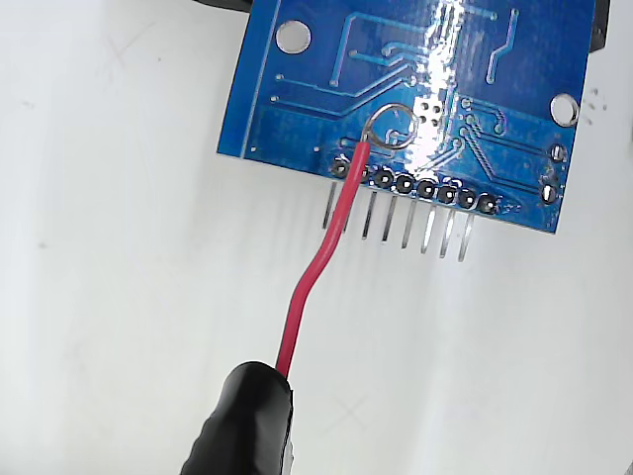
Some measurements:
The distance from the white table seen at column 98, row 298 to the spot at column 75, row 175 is 1.9 inches.
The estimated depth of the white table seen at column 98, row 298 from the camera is 9.6 inches.
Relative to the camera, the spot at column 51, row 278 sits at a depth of 9.6 inches.
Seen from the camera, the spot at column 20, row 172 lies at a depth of 9.4 inches.
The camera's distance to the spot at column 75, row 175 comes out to 9.5 inches.
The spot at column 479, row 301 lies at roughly 9.9 inches from the camera.
